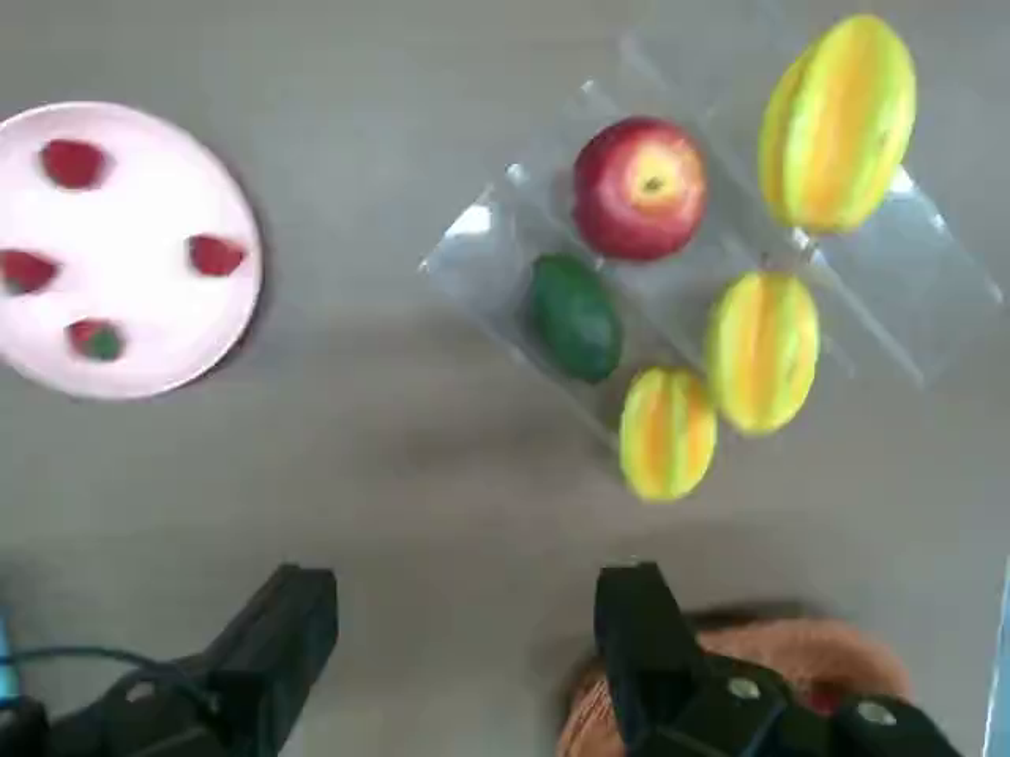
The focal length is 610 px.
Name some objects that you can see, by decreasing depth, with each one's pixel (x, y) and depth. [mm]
brown woven basket: [826, 661]; 584 mm
red strawberry: [100, 339]; 434 mm
pink plate: [119, 248]; 431 mm
red strawberry: [210, 254]; 428 mm
green avocado: [573, 316]; 418 mm
red strawberry: [24, 272]; 413 mm
red strawberry: [71, 164]; 403 mm
red apple: [641, 183]; 332 mm

